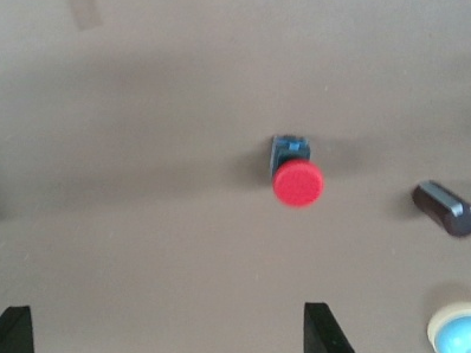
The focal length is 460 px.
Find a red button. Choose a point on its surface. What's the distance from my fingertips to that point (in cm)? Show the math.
Where the fingertips would meet: at (171, 315), depth ≈ 16.4 cm
Red button: at (297, 180), depth ≈ 34.9 cm
Ahead = object depth − fingertip depth = 34.9 − 16.4 = 18.5 cm
Right of the fingertips ≈ 8.4 cm
Down from the fingertips ≈ -3.2 cm
Distance = √(ahead² + right² + down²) = √(18.5² + 8.4² + (-3.2)²) = 20.6 cm
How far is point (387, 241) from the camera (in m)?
0.439
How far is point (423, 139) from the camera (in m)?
0.407
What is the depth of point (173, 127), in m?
0.418
